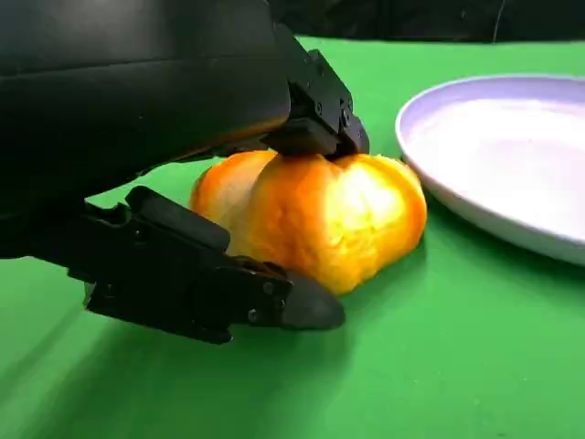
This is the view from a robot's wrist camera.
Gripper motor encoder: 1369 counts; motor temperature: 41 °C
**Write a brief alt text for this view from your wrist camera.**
Black gripper around a golden bread roll

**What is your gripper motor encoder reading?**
1369 counts

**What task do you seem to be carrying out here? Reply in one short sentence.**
I seem to be picking up a bread roll, perhaps to put it on the plate.

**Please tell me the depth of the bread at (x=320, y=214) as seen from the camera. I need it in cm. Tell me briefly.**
Relative to the camera, the bread at (x=320, y=214) sits at a depth of 11.7 centimetres.

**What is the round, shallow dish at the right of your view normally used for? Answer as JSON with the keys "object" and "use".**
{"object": "plate", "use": "holding or serving food"}

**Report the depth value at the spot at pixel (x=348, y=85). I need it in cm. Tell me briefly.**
Looking through the camera, the spot at pixel (x=348, y=85) is about 34.6 centimetres away.

